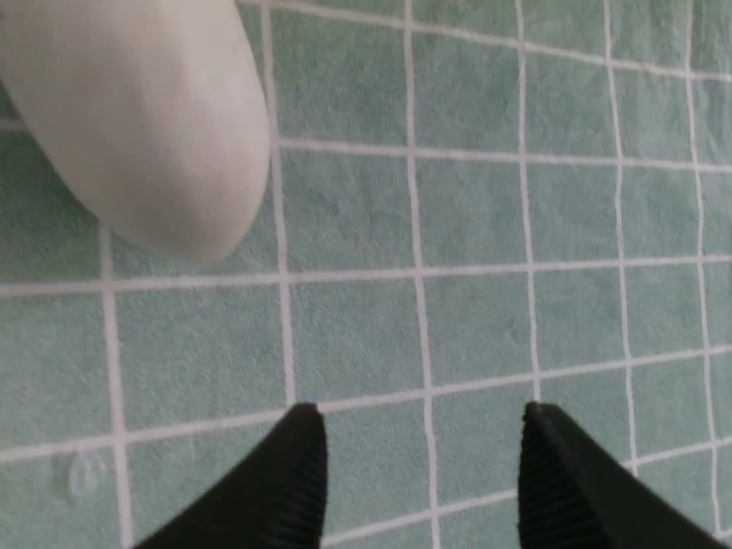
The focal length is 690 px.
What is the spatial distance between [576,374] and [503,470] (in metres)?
0.047

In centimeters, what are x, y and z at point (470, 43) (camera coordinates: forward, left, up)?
(23.6, -3.6, 7.9)

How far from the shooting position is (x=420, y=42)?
227 mm

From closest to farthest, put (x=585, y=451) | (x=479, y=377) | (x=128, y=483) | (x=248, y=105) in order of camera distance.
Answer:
(x=585, y=451), (x=248, y=105), (x=128, y=483), (x=479, y=377)

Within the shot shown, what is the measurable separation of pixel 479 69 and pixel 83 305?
14.8cm

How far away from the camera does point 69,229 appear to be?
179mm

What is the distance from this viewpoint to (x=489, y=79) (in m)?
0.240

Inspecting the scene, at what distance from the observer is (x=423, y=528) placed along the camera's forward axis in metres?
0.222

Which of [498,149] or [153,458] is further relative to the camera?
[498,149]

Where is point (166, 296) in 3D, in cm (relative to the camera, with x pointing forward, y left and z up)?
(18.9, 5.3, -0.6)

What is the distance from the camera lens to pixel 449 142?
0.760 feet

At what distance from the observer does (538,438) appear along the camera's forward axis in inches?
4.00

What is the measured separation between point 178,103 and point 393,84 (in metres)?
0.093

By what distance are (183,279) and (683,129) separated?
8.51 inches

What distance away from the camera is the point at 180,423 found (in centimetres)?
18.9

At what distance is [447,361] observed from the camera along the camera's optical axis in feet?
0.749

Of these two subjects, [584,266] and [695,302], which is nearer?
[584,266]

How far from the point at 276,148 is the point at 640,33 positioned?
6.52 inches

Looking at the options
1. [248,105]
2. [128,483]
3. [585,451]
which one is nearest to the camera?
[585,451]

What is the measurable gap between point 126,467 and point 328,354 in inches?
2.46

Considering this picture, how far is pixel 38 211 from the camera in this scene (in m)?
0.176

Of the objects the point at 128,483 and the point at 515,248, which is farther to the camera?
the point at 515,248

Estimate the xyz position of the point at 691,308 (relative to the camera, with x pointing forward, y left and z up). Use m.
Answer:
(0.285, -0.138, -0.014)
